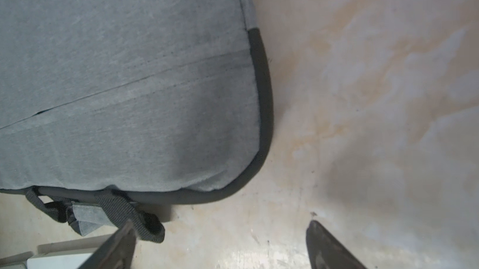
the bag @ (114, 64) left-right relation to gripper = left
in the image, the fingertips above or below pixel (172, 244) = above
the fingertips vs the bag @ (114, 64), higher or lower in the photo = lower
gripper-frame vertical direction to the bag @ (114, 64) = up
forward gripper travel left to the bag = 62 mm
